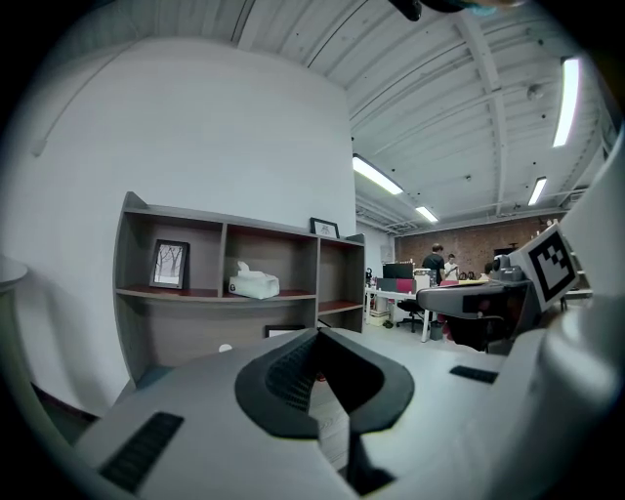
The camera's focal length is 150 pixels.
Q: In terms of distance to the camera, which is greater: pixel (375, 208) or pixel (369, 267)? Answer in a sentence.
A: Pixel (369, 267) is farther.
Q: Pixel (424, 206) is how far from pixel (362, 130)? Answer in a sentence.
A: My estimate is 2.21 meters.
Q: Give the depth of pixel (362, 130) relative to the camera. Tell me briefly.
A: 1.51 meters or so.
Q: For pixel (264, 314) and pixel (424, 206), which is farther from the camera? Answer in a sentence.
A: Pixel (424, 206) is deeper.
